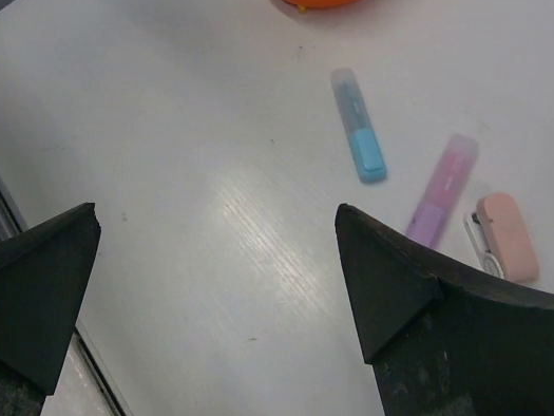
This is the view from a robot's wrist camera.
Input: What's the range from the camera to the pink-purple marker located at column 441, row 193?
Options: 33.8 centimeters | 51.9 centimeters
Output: 33.8 centimeters
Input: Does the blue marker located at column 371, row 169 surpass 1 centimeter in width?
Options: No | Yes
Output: Yes
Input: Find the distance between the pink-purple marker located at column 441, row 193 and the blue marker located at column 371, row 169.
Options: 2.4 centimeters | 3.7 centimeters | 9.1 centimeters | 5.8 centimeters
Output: 5.8 centimeters
